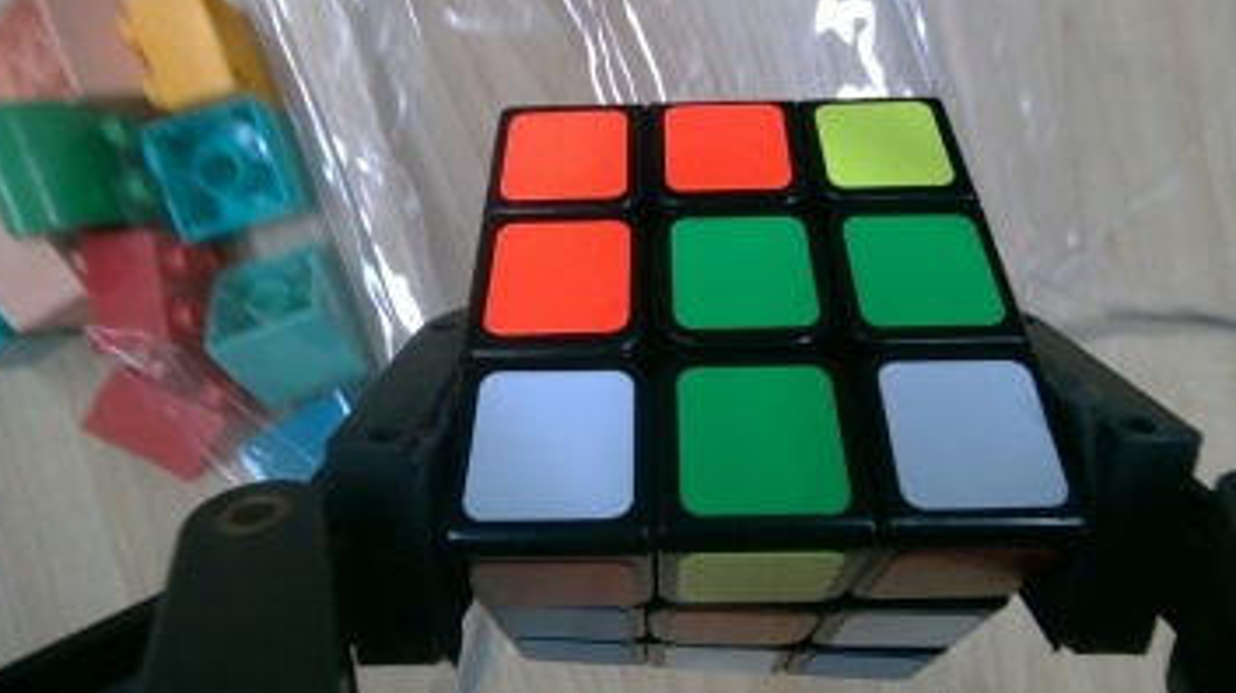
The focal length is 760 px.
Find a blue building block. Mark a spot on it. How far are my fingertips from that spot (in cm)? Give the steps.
Where the fingertips would meet: at (721, 356), depth: about 11.2 cm
Blue building block: at (222, 148), depth: about 20.7 cm
Ahead = object depth - fingertip depth = 20.7 - 11.2 = 9.5 cm
Right of the fingertips: about -12.8 cm
Down from the fingertips: about -5.0 cm
Distance = sqrt(ahead^2 + right^2 + down^2) = sqrt(9.5^2 + (-12.8)^2 + (-5.0)^2) = 16.7 cm
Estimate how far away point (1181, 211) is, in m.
0.257
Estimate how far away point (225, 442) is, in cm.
21.2
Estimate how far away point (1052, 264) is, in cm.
25.3
